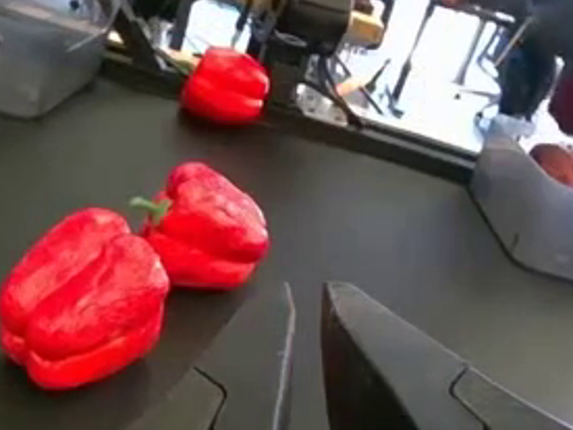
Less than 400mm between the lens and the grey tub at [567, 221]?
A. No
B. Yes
A
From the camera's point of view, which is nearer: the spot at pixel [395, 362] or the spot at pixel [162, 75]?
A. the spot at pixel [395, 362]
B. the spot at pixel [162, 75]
A
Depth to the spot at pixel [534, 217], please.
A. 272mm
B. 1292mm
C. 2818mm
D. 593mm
D
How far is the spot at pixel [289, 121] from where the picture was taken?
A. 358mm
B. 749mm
B
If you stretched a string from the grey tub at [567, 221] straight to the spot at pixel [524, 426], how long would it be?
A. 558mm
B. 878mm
A
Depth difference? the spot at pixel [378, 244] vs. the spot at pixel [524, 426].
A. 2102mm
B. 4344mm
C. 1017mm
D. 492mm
D
